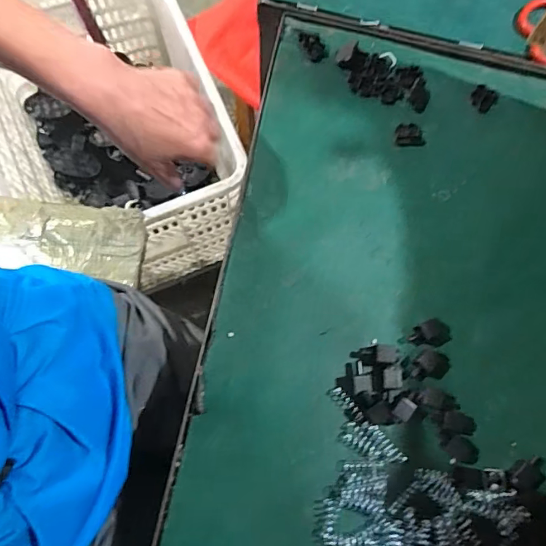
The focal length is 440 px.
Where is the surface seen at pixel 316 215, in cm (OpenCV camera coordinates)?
(4.7, -6.1, 47.4)

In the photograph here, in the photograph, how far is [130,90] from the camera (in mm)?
354

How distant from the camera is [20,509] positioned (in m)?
0.343

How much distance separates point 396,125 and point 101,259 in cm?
41.8

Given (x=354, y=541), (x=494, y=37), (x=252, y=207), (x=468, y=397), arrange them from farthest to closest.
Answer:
(x=494, y=37)
(x=252, y=207)
(x=468, y=397)
(x=354, y=541)

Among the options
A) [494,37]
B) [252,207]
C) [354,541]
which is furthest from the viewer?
[494,37]

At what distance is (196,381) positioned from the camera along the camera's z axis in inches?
16.47

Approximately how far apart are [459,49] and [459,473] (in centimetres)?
47.8

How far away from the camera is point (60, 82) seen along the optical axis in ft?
1.103

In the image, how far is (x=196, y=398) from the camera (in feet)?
1.356

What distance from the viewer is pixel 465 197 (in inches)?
18.66

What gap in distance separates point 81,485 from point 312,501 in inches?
8.16

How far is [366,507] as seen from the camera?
38.6 cm

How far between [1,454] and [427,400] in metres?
0.348

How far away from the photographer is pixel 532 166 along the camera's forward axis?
0.481 metres

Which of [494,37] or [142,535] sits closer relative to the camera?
[142,535]

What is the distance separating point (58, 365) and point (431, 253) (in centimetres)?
37.2

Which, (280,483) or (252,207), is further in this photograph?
(252,207)

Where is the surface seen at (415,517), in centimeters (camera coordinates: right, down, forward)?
(13.0, 22.4, 37.7)

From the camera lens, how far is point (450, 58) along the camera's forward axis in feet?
1.739

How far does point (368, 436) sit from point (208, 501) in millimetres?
162

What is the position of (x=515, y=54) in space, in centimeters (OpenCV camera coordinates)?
(28.9, -25.9, 52.4)

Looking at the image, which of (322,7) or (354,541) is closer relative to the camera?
(354,541)
